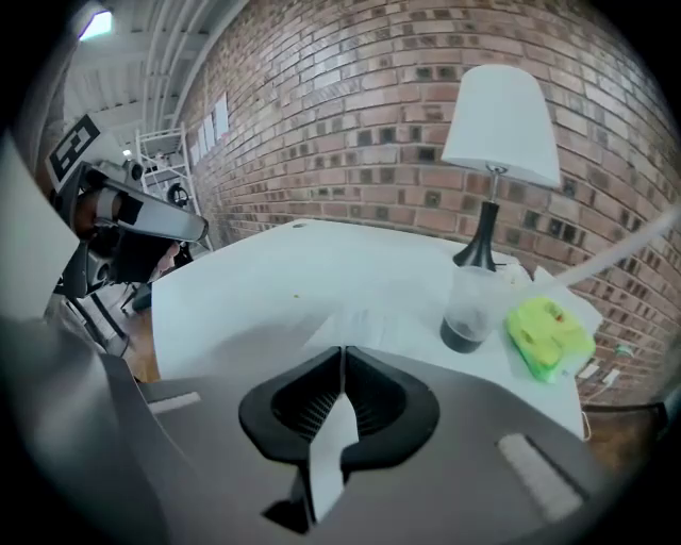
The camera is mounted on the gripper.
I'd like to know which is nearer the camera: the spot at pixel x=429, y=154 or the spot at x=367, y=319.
The spot at x=367, y=319
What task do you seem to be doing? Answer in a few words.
Possibly tidying or wiping a surface
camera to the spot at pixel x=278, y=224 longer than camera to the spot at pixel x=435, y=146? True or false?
True
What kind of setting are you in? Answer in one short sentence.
You are indoors at a white table beside a brick wall.
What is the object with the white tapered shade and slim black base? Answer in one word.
Lamp
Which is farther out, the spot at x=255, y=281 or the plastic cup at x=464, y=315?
The spot at x=255, y=281
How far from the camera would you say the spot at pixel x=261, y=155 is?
66.7 centimetres
